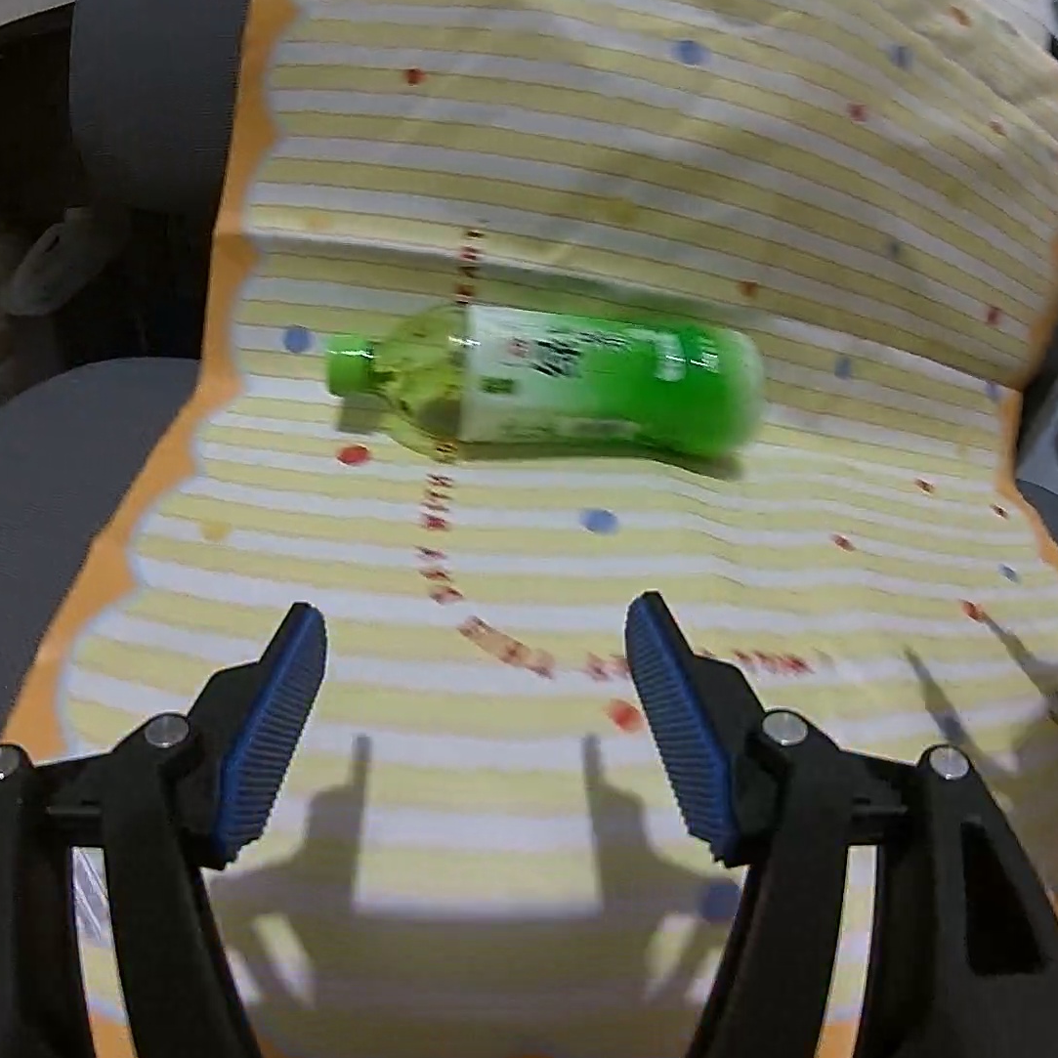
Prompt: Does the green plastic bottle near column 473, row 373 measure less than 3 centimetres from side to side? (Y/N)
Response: N

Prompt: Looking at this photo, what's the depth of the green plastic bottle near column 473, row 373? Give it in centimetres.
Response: ~25.8 centimetres

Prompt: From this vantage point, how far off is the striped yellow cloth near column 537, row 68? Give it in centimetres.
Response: ~25.5 centimetres

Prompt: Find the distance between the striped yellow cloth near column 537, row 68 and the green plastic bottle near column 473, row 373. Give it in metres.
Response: ~0.164 metres

